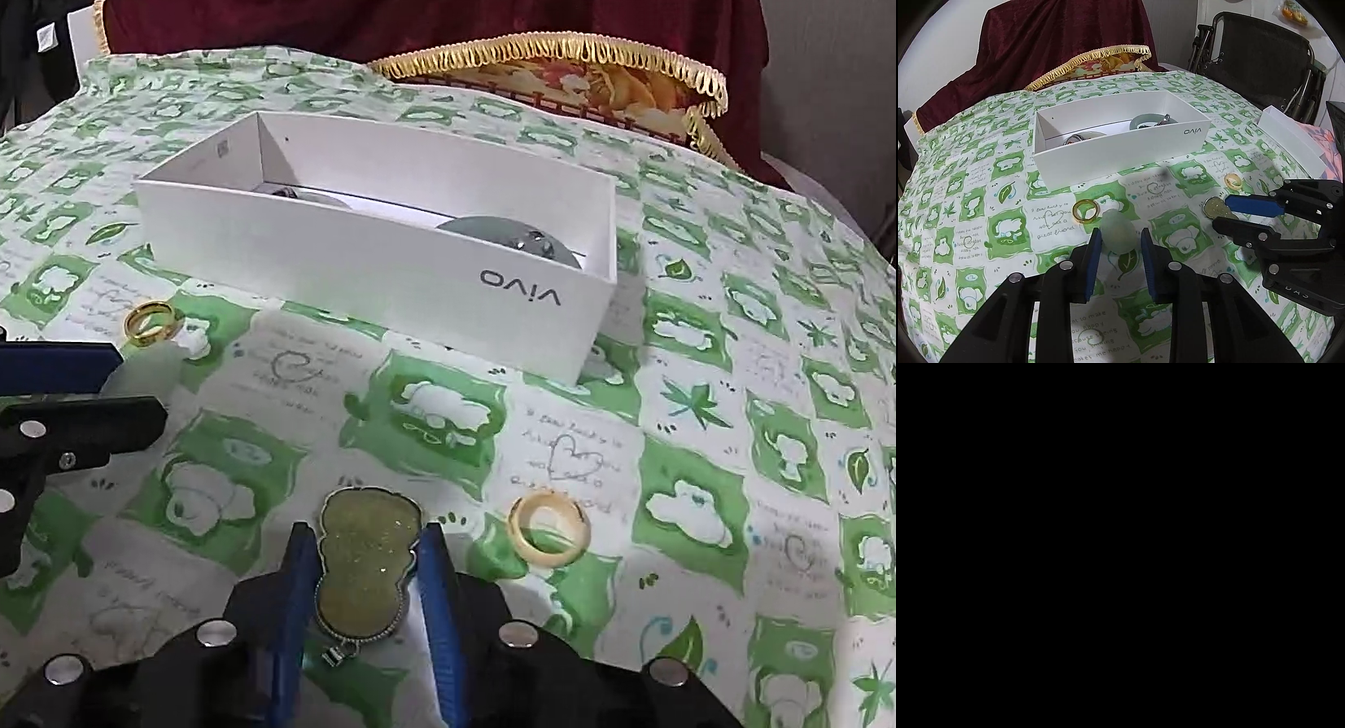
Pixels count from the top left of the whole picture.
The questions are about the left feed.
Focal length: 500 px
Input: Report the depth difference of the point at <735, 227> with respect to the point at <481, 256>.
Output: It's 155 millimetres farther away.
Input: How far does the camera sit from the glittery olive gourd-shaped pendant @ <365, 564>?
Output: Roughly 115 millimetres from the viewpoint.
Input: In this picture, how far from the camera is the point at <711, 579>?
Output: 126 millimetres or so.
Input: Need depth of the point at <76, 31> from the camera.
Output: The point at <76, 31> sits about 421 millimetres away.
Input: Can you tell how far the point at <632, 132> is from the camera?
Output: Roughly 416 millimetres from the viewpoint.
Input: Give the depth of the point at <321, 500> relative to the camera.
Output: It's roughly 129 millimetres from the lens.
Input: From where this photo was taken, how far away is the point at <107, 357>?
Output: The camera is 142 millimetres from the point at <107, 357>.
